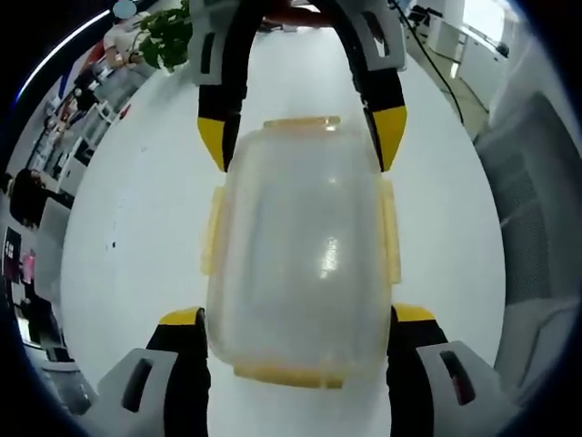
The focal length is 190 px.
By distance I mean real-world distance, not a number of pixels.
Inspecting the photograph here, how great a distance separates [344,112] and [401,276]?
215mm

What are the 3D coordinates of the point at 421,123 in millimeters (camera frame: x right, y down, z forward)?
(179, -138, 207)

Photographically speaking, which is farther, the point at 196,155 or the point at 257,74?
the point at 257,74

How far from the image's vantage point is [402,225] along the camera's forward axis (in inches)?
6.62

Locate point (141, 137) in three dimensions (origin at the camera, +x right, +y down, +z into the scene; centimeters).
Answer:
(-37.5, -20.1, 32.3)

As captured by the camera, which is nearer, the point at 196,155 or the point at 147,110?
the point at 196,155

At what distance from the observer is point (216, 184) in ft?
0.72

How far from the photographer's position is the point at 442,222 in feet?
0.53

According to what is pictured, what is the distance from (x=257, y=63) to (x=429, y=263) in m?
0.50

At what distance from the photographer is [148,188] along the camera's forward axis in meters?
0.25

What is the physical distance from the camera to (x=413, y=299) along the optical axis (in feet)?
0.47

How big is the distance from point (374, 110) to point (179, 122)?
0.37 metres

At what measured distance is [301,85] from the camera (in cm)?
26.8

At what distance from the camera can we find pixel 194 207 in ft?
0.70

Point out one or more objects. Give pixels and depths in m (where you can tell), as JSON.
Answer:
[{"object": "white table", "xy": [137, 238], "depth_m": 0.217}, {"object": "clear container", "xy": [301, 256]}]

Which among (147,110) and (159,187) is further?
(147,110)

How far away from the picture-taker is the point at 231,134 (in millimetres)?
119

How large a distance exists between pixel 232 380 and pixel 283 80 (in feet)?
1.44
